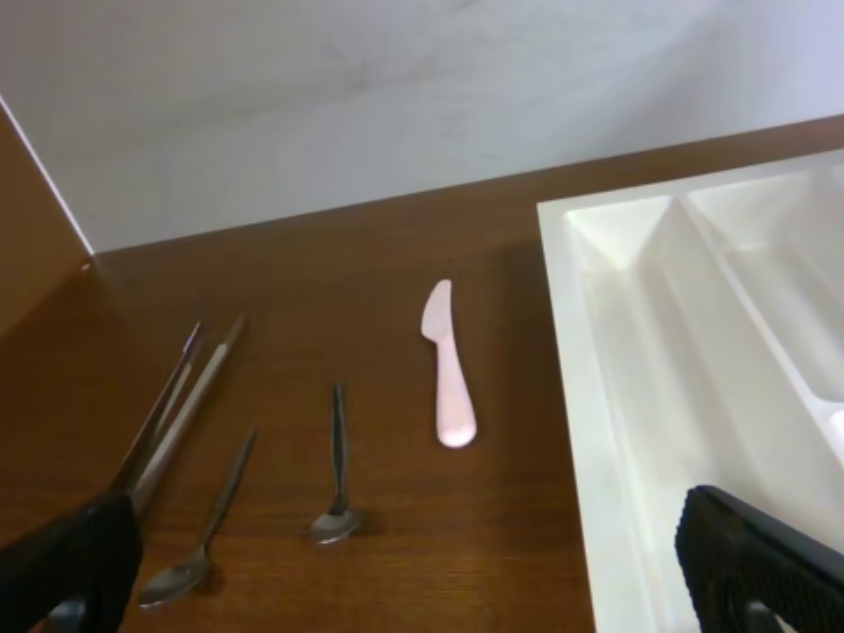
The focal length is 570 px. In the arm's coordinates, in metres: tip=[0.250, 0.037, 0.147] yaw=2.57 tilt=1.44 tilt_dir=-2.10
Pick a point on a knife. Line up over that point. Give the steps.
Knife: pixel (449, 359)
Going straight down, the gripper lands: below the image
Error right in the image: about -0.014 m
Error up in the image: about 0.227 m
Image right, in the arm's axes = (cos(yaw), sin(yaw)) = (cos(2.57), sin(2.57)) = (-0.841, 0.541)
Image up, in the arm's axes = (-sin(yaw), cos(yaw)) = (-0.541, -0.841)
Move = error right * image right + error up * image up = -0.014 * (-0.841, 0.541) + 0.227 * (-0.541, -0.841) = (-0.111, -0.198) m
Goal = tip + move = (0.250, 0.037) + (-0.111, -0.198) = (0.139, -0.161) m
Distance to move = sqrt((-0.111)^2 + (-0.198)^2) = 0.227 m
Lined up already (within 0.02 m)? 0.227 >= 0.02, so no
